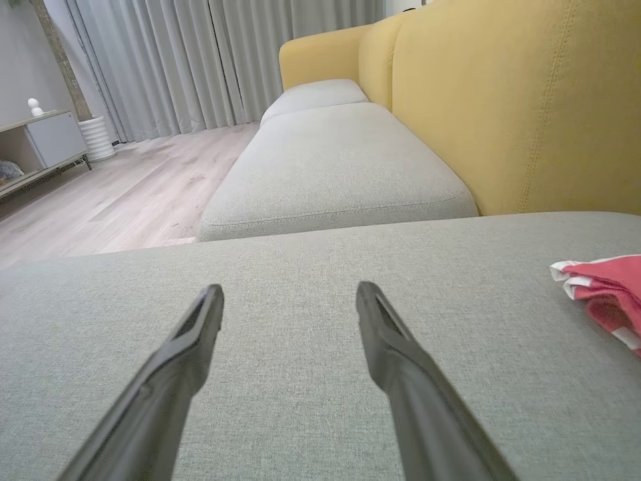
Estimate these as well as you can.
From the viewpoint of this shot, is the spot at (476, 403) under 100 millimetres away?
Answer: no
How far is the spot at (99, 244) located from the spot at (352, 458) (mm)?
Answer: 1584
Distance of the spot at (352, 458) from the lens (mm)?
Answer: 201
Judging from the image, how far is the spot at (48, 390) from the spot at (519, 323) (mm)?
Answer: 415
Let me know the depth of the spot at (48, 390). In mm, please.
Answer: 258
Depth to the spot at (99, 244), please. In mm, please.
Answer: 1403
